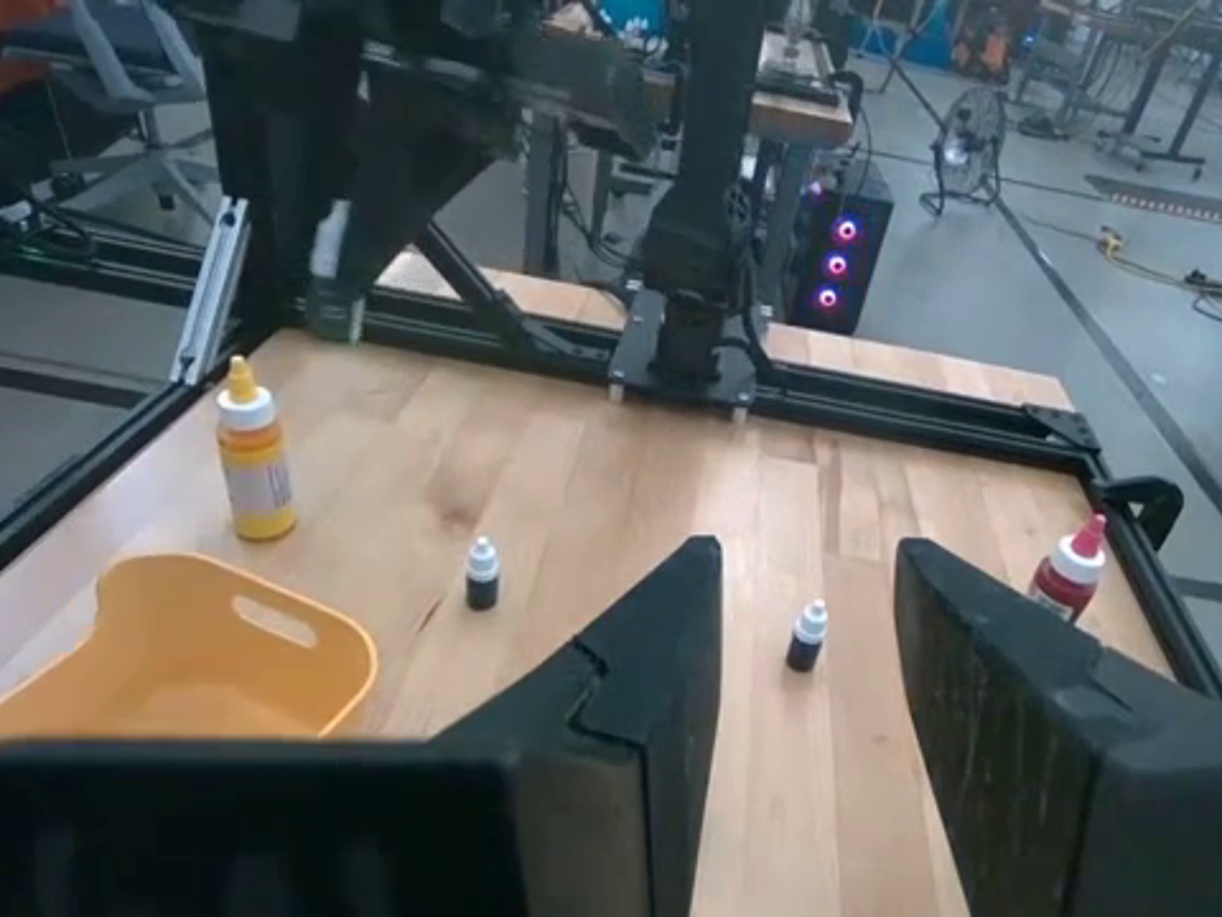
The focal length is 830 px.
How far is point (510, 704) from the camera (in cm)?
6.5
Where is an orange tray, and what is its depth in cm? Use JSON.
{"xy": [212, 658], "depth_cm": 40.5}
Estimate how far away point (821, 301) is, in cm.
292.6
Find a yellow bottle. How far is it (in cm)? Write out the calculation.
Pixel: (248, 429)
Opposite edges: (236, 357), (267, 538)
Size in pixels = sqrt((267 - 236)^2 + (538 - 357)^2) = 184 px
Actual size ≈ 11.2 cm
Depth = focal length * actual size / size in pixels = 830 * 11.2 / 184 = 50.5 cm
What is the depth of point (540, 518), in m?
0.57
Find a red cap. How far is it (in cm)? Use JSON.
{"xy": [1090, 538], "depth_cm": 48.8}
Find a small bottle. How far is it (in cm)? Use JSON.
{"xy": [1062, 589], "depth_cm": 49.2}
